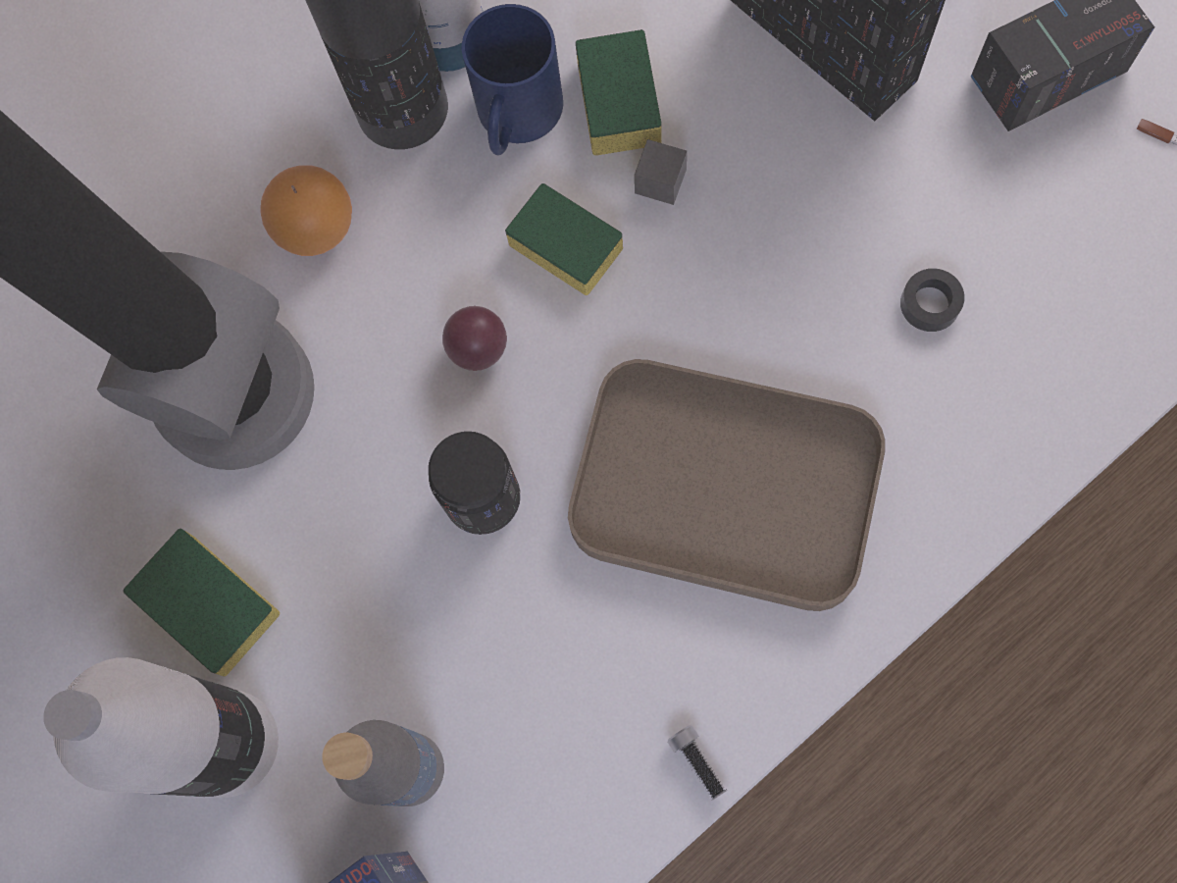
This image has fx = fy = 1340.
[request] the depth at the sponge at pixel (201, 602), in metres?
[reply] 1.119 meters
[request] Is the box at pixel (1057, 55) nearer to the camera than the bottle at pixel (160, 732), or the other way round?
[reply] the bottle
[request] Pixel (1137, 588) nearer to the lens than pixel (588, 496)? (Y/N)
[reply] N
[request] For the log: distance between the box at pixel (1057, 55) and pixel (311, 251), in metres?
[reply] 0.680 meters
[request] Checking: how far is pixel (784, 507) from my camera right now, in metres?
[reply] 1.144 meters
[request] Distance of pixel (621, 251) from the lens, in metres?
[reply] 1.220 meters
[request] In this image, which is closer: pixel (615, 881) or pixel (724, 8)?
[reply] pixel (615, 881)
